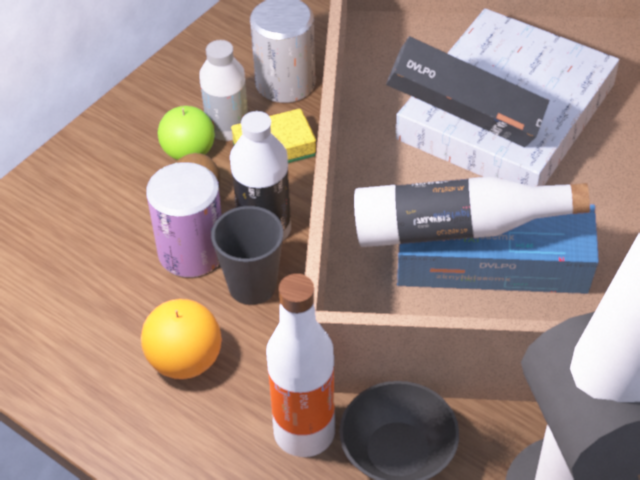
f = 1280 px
depth of the bowl near column 399, row 432: 4.1 feet
Euclidean distance the bottle near column 458, row 209 to pixel column 622, row 25: 1.7 feet
depth at pixel column 622, row 25: 5.4 feet
est. distance the box near column 509, row 258 to the bowl near column 399, row 432: 0.7 feet
distance camera to the bottle near column 458, row 209: 4.2 feet
